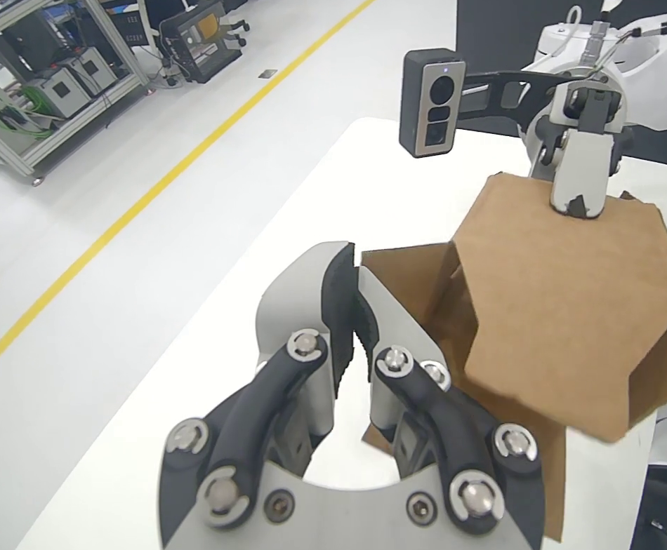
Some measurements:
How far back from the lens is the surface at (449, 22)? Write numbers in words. two hundred thirty centimetres
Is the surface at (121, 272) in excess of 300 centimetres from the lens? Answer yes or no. no
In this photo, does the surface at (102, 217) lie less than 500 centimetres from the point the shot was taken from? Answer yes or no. yes
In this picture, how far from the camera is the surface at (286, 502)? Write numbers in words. seven centimetres
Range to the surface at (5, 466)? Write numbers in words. one hundred twenty-five centimetres
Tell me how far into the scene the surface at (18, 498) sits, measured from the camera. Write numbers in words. one hundred seventeen centimetres
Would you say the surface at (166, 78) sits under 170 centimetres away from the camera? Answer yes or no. no
